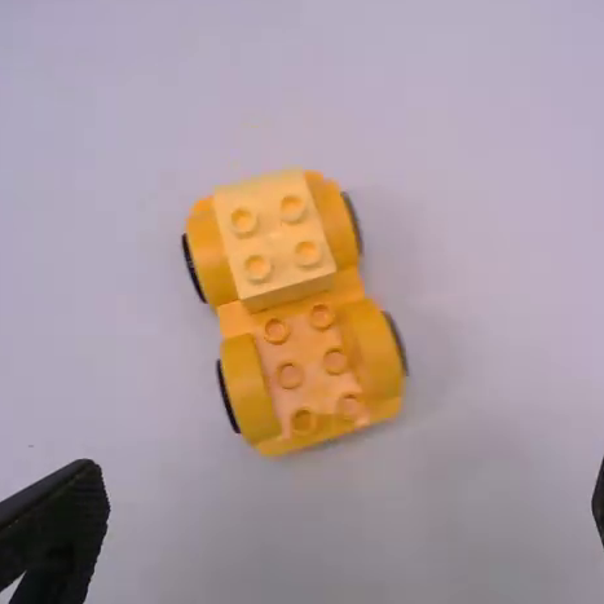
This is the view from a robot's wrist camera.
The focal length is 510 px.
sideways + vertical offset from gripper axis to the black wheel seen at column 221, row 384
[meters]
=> 0.041 m to the left and 0.025 m down
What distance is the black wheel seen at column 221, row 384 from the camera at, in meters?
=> Roughly 0.166 m
